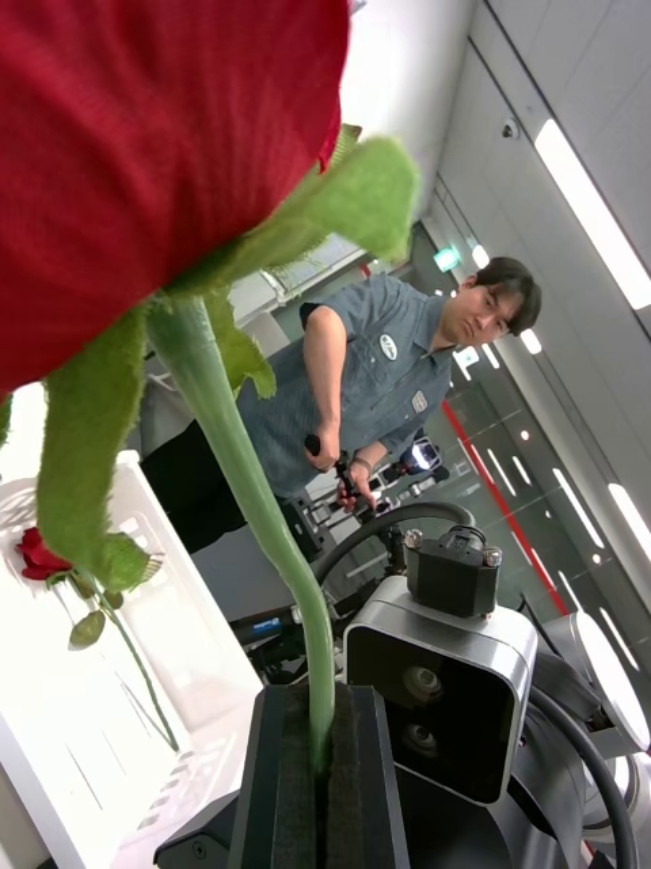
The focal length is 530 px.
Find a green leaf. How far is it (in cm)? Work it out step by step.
Pixel: (88, 629)
Opposite edges: (80, 621), (97, 640)
Span in pixels = sqrt((97 - 80)^2 + (640 - 621)^2) = 25 px
Actual span: about 2.9 cm
Distance = focal length * actual span / span in pixels = 530 * 2.9 / 25 = 61.5 cm
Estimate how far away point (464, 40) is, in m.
3.18
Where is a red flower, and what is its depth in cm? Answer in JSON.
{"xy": [40, 562], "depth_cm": 54.2}
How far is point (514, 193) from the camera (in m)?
3.73
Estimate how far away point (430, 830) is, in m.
0.15
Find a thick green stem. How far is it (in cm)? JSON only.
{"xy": [105, 604], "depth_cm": 62.8}
